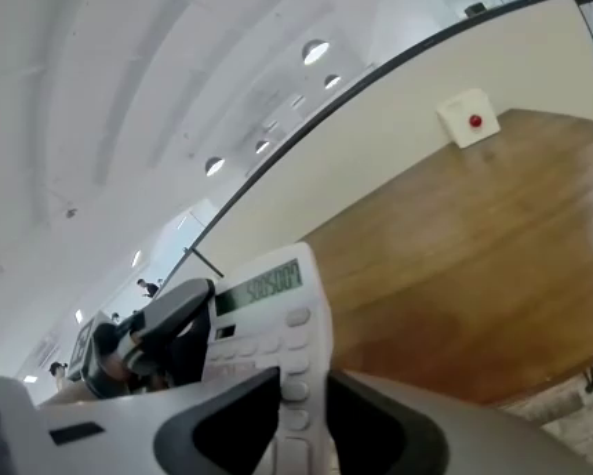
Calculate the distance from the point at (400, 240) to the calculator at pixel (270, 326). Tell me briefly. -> The distance from the point at (400, 240) to the calculator at pixel (270, 326) is 29.7 cm.
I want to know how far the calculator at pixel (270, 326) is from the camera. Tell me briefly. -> The calculator at pixel (270, 326) lies at roughly 12.1 cm from the camera.
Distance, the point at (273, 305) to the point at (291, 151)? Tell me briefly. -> Measured in 3D, the distance from the point at (273, 305) to the point at (291, 151) is 59.1 cm.
